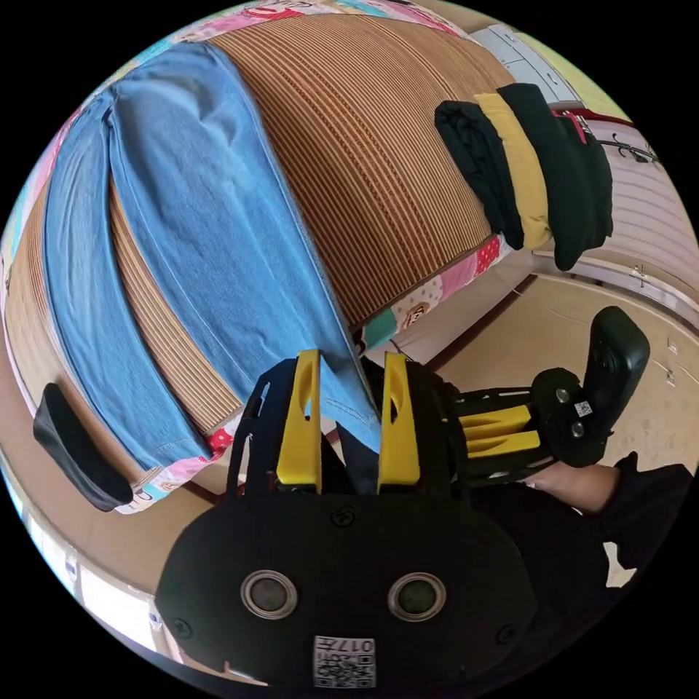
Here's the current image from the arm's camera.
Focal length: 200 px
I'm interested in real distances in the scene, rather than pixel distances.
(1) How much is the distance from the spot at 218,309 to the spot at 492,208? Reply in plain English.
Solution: Somewhere around 603 mm.
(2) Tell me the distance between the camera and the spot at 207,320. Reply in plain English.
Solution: 252 mm from the camera.
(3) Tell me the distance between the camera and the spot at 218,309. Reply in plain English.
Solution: 249 mm, roughly.
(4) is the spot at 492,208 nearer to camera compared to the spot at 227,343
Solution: No
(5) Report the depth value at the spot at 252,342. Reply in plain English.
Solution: Somewhere near 278 mm.
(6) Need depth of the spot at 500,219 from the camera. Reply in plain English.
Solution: I'd estimate 353 mm.
